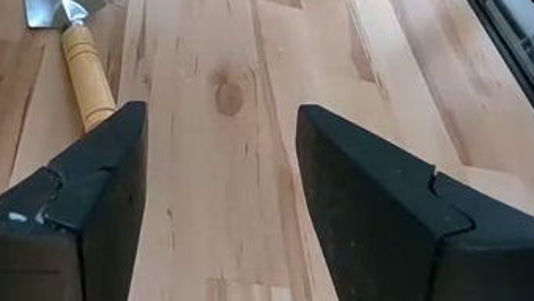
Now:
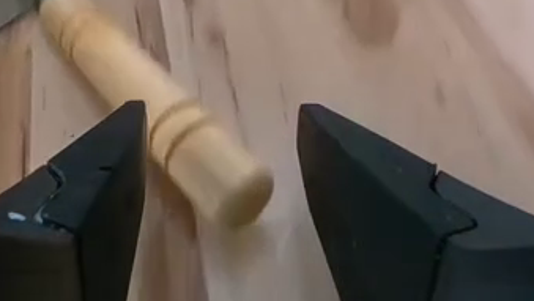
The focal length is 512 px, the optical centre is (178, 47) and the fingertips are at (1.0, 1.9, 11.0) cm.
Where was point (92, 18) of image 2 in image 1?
[91, 48]
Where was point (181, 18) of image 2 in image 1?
[132, 65]
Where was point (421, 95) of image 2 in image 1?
[238, 146]
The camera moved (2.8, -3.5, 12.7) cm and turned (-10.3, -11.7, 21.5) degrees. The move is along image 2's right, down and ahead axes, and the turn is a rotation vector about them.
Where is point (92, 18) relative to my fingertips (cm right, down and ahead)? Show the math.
Match in image 1: (91, 48)
Lens distortion: small
With the camera's turn undone = (91, 48) rotated by (10.3, 11.7, -21.5) degrees = (183, -30)
Parallax in x = 183 - 92 = 91 px
Pixels from centre = 183 - 178 = 5 px
Depth = (focal length * move right - pixels from centre * move ahead) / parallax = (512 * 2.8 - 5 * 12.7) / 91 = (1433.6 - 63.5) / 91 = 1370.1 / 91 = 15.1 cm
Right of the camera = (x - centre x) * depth / focal length = (92 - 178) * 15.1 / 512 = -2.5 cm
Down from the camera = (y - centre y) * depth / focal length = (18 - 47) * 15.1 / 512 = -0.9 cm
From the fingertips = (right, down, depth) - fingertips = (-2.5, -0.9, 15.1) - (1.0, 1.9, 11.0) = (-3.5, -2.8, 4.1) cm
Would the fingertips close on that exact spot? no
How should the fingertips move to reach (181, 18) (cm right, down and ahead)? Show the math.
Match in image 1: (132, 65)
Lens distortion: small
With the camera's turn undone = (132, 65) rotated by (10.3, 11.7, -21.5) degrees = (227, -30)
Parallax in y = -30 - 18 = -48 px
Pixels from centre = -30 - 47 = -77 px
Depth = (focal length * move down - pixels from centre * move ahead) / parallax = (512 * (-3.5) - (-77) * 12.7) / (-48) = (-1792 - (-977.9)) / (-48) = -814.1 / (-48) = 17.0 cm
Right of the camera = (x - centre x) * depth / focal length = (181 - 178) * 17.0 / 512 = 0.1 cm
Down from the camera = (y - centre y) * depth / focal length = (18 - 47) * 17.0 / 512 = -1.0 cm
From the fingertips = (right, down, depth) - fingertips = (0.1, -1.0, 17.0) - (1.0, 1.9, 11.0) = (-0.9, -2.9, 6.0) cm
Would the fingertips close on that exact spot? no
